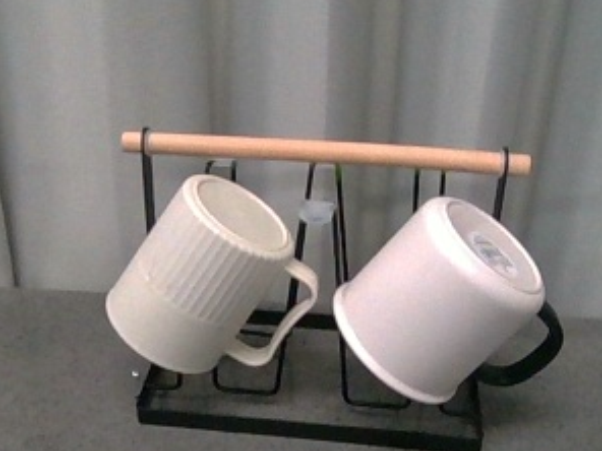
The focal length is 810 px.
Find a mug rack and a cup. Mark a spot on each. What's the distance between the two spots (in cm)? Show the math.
Mug rack: at (312, 393), depth ≈ 56.6 cm
Cup: at (218, 248), depth ≈ 44.5 cm
Offset in the image plane ≈ 11.2 cm
Depth offset = 56.6 - 44.5 = 12.1 cm
Distance = √(offset in the image plane² + depth offset²) = √(11.2² + 12.1²) = 16.5 cm
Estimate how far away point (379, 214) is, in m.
0.556
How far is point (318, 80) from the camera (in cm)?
58.0
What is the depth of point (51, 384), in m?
0.577
